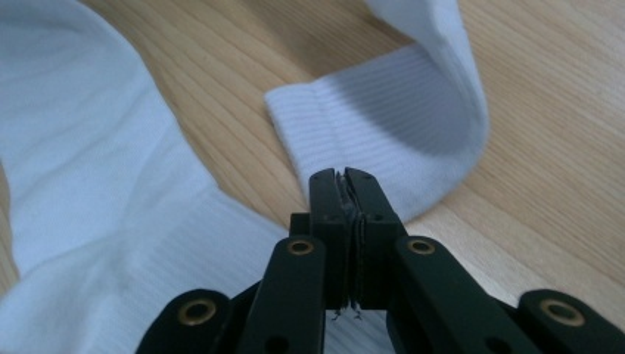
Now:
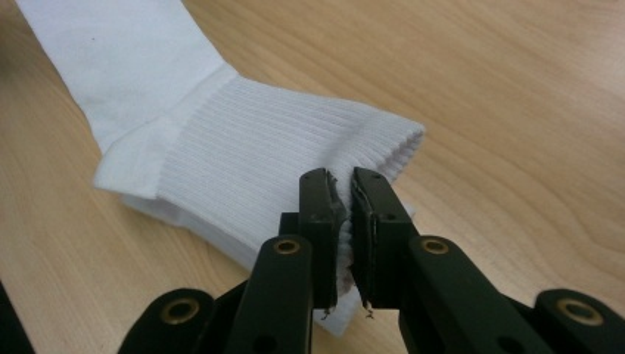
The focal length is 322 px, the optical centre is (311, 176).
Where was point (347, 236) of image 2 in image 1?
moved
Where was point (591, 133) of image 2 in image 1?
out of view
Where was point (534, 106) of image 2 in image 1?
out of view
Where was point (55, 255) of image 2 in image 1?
out of view
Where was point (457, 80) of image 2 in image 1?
[525, 128]
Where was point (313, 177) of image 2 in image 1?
on the gripper
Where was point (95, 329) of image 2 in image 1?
out of view
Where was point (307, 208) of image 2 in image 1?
on the gripper
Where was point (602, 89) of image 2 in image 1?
out of view
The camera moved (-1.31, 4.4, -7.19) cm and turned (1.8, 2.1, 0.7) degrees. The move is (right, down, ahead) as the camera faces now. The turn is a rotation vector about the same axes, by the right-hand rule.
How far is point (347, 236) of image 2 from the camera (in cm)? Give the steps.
In image 1: it moved, so can't triangulate
Depth by eye: about 9.3 cm
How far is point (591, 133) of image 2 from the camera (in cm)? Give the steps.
In image 1: out of view, so can't triangulate
Depth by eye: about 17.3 cm
